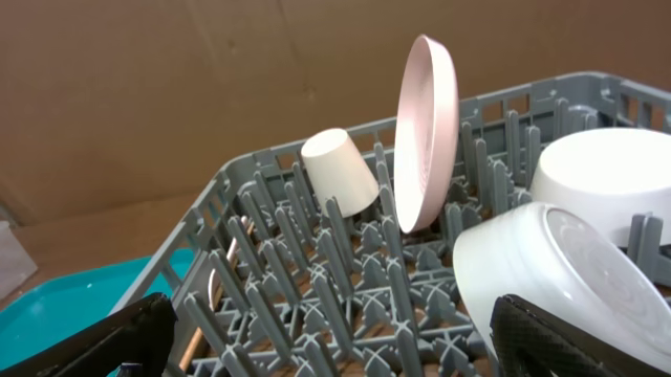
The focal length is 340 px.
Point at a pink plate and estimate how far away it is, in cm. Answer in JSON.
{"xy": [417, 129], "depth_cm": 40.5}
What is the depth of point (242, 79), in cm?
59.0
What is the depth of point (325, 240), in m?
0.30
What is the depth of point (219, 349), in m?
0.28
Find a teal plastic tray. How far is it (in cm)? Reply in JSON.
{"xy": [66, 304], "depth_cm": 46.7}
